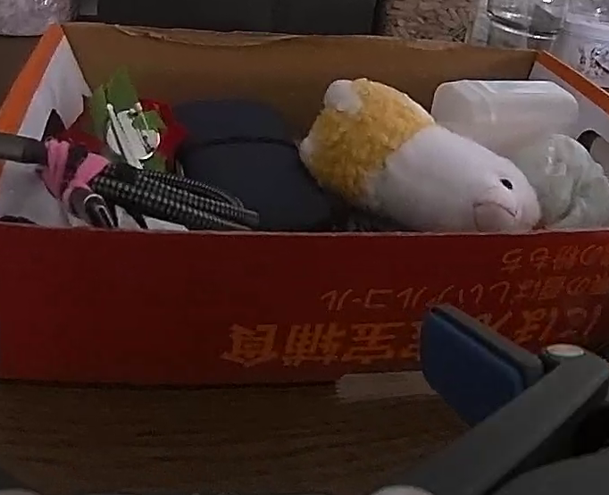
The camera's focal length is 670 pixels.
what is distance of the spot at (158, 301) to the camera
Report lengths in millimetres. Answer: Close to 213 millimetres.
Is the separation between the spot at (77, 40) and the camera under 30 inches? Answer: Yes.
